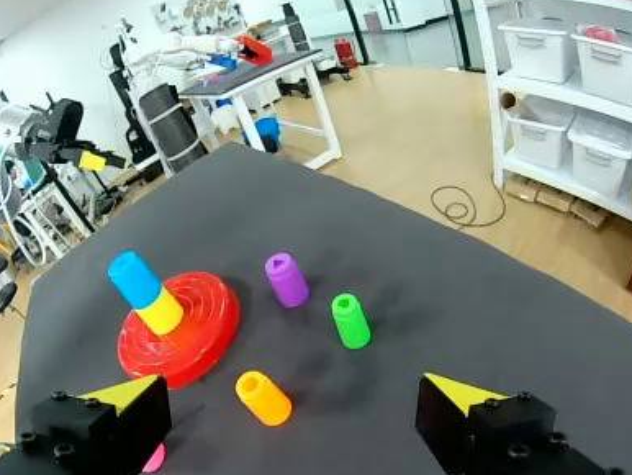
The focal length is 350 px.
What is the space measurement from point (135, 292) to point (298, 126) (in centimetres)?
228.5

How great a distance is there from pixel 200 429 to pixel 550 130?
151.3cm

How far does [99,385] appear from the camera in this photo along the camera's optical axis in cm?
36.7

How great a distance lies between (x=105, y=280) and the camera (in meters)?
0.561

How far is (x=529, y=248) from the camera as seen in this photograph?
3.896 feet

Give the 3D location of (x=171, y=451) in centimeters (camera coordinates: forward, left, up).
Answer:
(27.6, 14.4, -21.2)

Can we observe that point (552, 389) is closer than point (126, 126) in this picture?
Yes

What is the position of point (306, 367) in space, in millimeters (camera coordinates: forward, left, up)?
(320, 8, -126)

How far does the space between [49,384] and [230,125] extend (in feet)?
9.186

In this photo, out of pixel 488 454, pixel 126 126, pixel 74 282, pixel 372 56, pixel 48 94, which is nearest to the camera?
pixel 488 454

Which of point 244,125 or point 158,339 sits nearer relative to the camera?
point 158,339

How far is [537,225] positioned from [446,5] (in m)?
2.490

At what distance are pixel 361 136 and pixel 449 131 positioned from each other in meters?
0.602

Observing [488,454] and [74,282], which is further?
[74,282]

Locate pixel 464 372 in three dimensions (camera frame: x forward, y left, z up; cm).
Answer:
(26.4, -12.9, -11.5)

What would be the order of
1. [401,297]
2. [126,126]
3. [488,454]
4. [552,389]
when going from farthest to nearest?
1. [126,126]
2. [401,297]
3. [552,389]
4. [488,454]

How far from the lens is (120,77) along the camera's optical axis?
81.97 inches

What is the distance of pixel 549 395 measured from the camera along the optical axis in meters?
0.216

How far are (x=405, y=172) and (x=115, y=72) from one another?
2163 mm

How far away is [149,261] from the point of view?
559 mm

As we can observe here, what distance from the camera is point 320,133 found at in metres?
2.281

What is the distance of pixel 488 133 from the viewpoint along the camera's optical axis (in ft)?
6.181

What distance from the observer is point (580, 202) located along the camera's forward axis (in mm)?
1190
